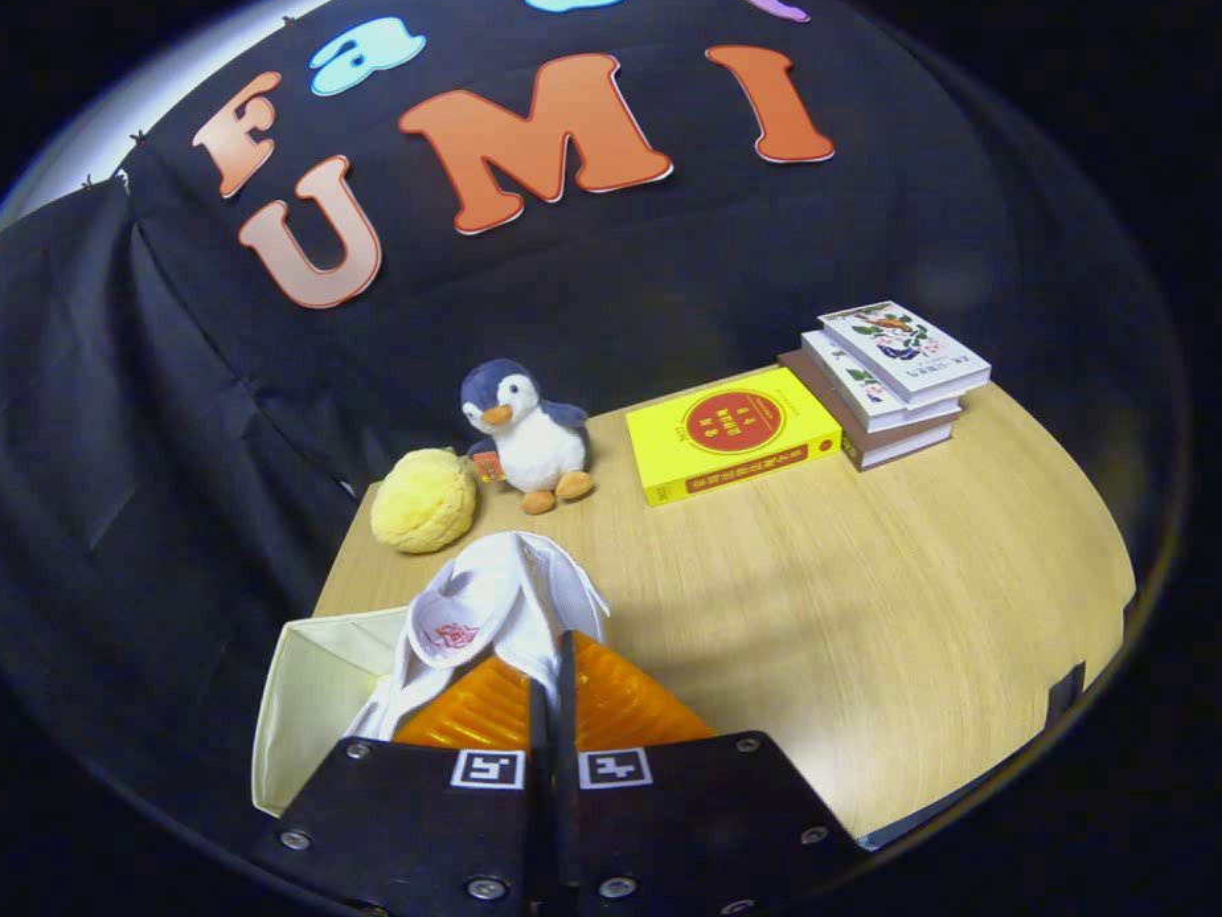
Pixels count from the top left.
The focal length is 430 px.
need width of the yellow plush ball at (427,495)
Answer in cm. 14.0
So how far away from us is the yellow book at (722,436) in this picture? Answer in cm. 51.0
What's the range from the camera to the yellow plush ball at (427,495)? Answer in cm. 54.9
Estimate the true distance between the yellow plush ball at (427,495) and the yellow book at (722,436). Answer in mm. 386
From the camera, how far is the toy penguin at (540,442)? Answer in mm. 550
